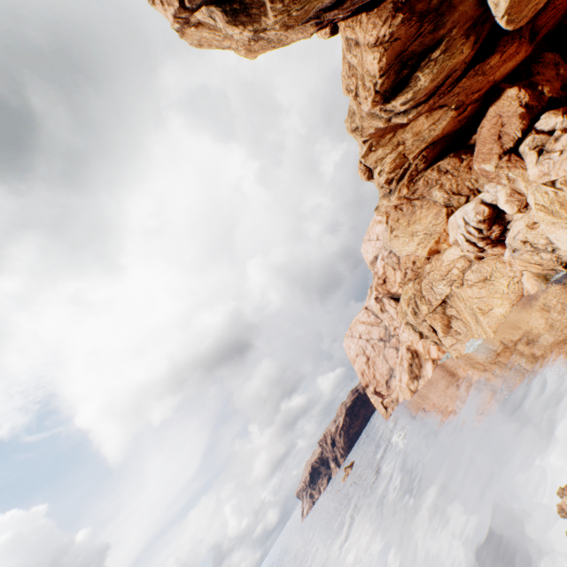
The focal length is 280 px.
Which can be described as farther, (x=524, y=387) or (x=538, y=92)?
(x=538, y=92)

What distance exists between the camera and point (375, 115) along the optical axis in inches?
1435

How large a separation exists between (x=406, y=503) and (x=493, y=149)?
45.4 m

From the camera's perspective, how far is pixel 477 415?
3222 cm

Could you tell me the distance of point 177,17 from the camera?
47.9 ft

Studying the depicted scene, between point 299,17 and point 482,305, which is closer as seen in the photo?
point 299,17

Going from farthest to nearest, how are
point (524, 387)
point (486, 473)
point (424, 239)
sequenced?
1. point (424, 239)
2. point (524, 387)
3. point (486, 473)

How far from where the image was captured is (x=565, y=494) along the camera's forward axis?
14867 millimetres

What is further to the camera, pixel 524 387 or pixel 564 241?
pixel 564 241

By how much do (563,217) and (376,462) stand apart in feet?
217

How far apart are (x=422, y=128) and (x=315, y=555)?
95794 mm

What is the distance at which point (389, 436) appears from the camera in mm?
72500

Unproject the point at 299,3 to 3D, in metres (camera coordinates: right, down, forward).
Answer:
(0.74, -13.47, 13.62)

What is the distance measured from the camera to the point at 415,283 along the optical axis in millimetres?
63688

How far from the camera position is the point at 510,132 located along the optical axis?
107ft

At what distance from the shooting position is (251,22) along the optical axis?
1498 centimetres

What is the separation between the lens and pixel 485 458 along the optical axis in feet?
83.7

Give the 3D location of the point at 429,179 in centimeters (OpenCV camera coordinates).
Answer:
(2376, -1697, 4622)

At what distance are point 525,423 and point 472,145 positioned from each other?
127 feet

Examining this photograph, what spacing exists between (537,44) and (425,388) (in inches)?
2413

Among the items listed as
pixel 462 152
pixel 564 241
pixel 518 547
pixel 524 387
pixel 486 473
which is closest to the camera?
pixel 518 547

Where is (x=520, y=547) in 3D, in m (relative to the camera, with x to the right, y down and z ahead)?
(13.92, 15.49, 16.66)

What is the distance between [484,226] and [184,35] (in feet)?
149
